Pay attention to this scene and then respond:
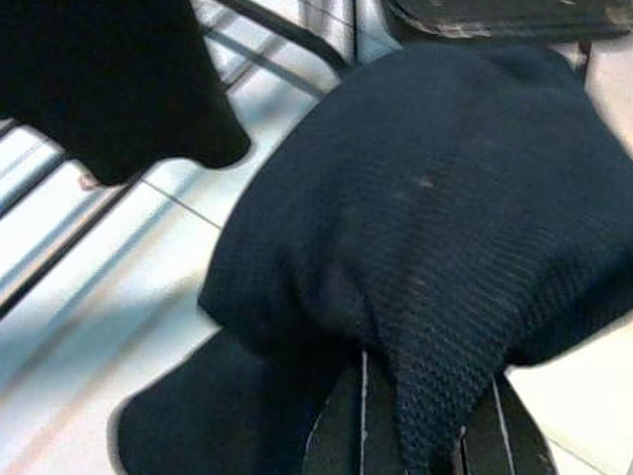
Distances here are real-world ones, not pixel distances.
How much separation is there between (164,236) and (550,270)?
93.1cm

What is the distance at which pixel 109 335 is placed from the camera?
877 mm

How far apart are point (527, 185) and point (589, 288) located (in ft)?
0.06

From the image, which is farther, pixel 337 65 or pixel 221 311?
pixel 337 65

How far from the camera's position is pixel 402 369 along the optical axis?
7.3 cm

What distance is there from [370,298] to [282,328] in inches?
1.53

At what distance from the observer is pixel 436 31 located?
71.4cm

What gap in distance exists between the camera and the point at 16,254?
3.052 ft

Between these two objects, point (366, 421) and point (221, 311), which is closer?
point (366, 421)

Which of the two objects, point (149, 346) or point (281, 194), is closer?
point (281, 194)

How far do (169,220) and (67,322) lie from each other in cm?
22.3

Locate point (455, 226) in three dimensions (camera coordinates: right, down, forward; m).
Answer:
(0.020, -0.002, 0.079)

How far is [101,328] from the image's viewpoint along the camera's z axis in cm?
88.1

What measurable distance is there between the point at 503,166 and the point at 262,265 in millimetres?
47

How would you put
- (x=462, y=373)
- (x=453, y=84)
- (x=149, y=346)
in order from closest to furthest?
(x=462, y=373) → (x=453, y=84) → (x=149, y=346)

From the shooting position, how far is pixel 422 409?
71mm

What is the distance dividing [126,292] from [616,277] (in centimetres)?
89.9

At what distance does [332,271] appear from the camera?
0.303ft

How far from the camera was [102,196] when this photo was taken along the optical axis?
98.5 cm

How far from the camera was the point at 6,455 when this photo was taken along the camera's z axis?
0.79m

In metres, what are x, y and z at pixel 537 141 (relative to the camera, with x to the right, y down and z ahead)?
(0.036, -0.016, 0.091)

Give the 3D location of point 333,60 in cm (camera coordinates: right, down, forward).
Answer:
(3.0, -30.5, 98.6)

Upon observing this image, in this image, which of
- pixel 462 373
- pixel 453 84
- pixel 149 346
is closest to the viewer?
pixel 462 373
